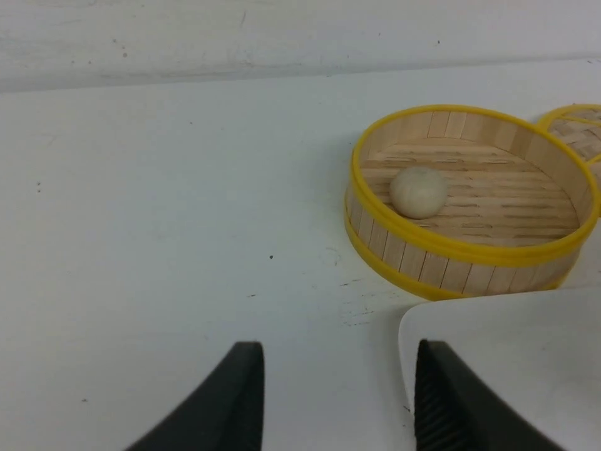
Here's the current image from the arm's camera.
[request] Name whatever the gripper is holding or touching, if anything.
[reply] Nothing visible
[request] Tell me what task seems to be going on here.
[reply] Possibly moving the round item from the basket
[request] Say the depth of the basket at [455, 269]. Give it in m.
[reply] About 0.452 m
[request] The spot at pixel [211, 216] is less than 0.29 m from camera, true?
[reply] No
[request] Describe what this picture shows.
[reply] Two dark gripper fingers reach over a white surface with a yellow-rimmed round basket holding a small pale roundish object, a white flat item with rounded corners, and part of another yellow-trimmed woven item at the right edge.
